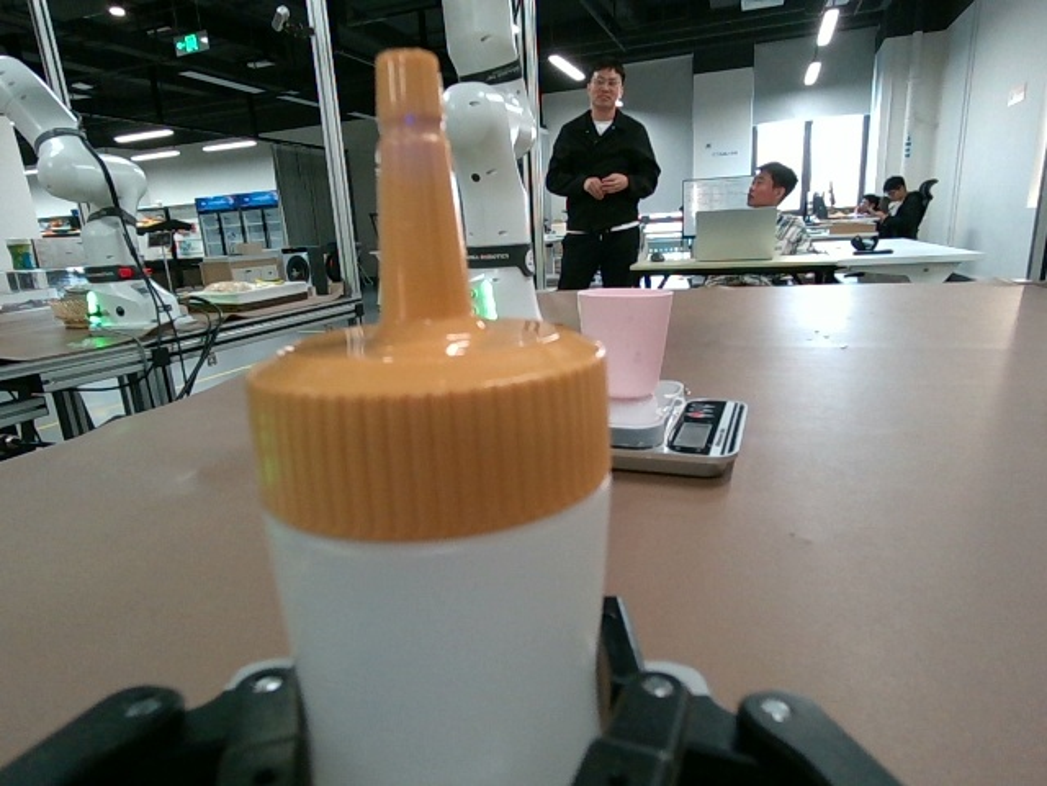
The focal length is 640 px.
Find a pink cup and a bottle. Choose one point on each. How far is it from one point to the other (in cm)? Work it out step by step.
Pink cup: at (627, 320), depth ~ 48.5 cm
Bottle: at (434, 457), depth ~ 8.3 cm
Gap in the image plane ~ 11.0 cm
Depth gap = 48.5 - 8.3 = 40.2 cm
Straight-line distance = sqrt(gap in the image plane**2 + depth gap**2) = sqrt(11.0**2 + 40.2**2) = 41.7 cm
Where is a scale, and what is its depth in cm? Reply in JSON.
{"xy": [666, 433], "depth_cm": 47.4}
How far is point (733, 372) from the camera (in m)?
0.74
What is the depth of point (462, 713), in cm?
9.5
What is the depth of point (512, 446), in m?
0.09
